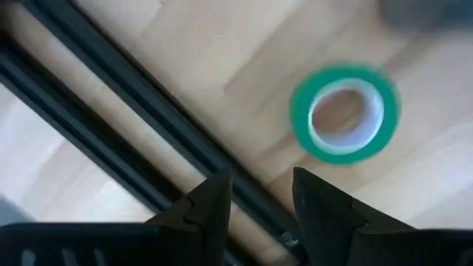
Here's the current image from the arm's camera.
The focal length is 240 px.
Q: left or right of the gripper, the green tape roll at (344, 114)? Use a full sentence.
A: The lateral correction needed for the green tape roll at (344, 114) is to the right.
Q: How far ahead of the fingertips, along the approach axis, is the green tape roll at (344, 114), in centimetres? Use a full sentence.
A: Along where the gripper points, the separation between its tips and the green tape roll at (344, 114) is 6.5 cm.
